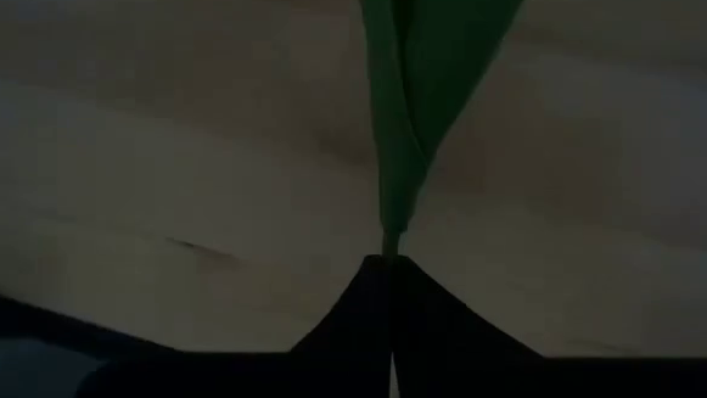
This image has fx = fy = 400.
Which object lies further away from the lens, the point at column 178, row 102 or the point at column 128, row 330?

the point at column 128, row 330

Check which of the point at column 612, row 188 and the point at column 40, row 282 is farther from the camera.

the point at column 40, row 282

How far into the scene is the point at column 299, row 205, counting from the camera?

0.147 metres

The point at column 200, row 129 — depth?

0.144 metres

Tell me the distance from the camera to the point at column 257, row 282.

0.163 metres

